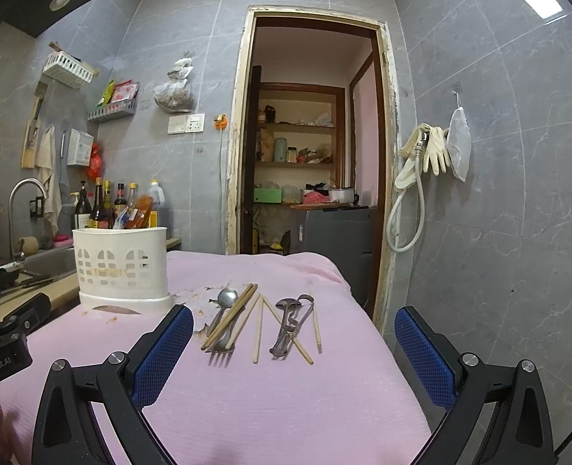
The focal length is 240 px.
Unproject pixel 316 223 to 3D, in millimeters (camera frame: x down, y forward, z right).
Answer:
(-52, 1373, 173)

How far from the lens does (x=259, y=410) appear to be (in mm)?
164

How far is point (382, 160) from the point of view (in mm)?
1086

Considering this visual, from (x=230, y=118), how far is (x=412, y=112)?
85.1 cm

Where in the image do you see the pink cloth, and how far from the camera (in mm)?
[286, 399], 179 mm

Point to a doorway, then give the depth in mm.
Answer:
(314, 151), 2254 mm

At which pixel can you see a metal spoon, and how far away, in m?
(227, 298), 0.386 m

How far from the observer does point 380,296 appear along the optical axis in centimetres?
109.1

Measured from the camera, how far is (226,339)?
0.28 meters

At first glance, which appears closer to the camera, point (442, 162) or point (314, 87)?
point (442, 162)

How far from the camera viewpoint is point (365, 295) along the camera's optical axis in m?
1.46

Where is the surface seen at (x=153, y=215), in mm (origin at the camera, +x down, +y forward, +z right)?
(-68, 864, -531)

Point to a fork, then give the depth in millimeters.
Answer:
(221, 353), 246 millimeters

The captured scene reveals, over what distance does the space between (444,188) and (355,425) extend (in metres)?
0.92

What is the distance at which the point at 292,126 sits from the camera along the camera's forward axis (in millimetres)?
2191

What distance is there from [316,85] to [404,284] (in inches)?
78.77

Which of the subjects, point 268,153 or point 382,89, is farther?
point 268,153

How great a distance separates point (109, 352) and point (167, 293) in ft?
0.53

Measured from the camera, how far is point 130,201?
3.029 ft

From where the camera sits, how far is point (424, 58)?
76.2 cm

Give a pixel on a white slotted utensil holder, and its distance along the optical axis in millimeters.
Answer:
(122, 271), 302 millimeters

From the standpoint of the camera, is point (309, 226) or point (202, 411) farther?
point (309, 226)
